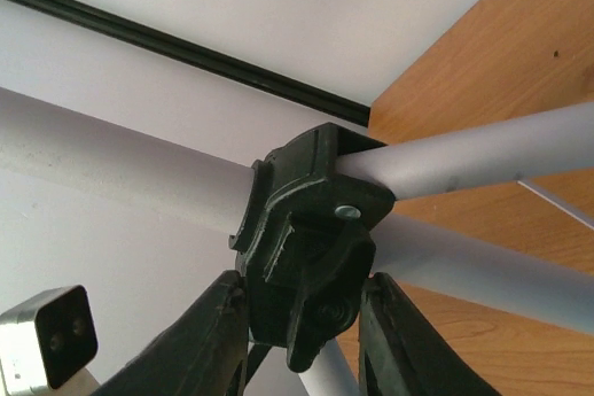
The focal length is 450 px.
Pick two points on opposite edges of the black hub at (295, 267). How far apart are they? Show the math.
True size ≈ 5.7 cm
Opposite edges: (269, 346), (343, 129)
Apparent size = sqrt((343 - 269)^2 + (346 - 129)^2) = 229 px
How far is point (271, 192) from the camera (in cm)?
10.7
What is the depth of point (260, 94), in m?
0.807
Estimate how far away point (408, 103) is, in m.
0.638
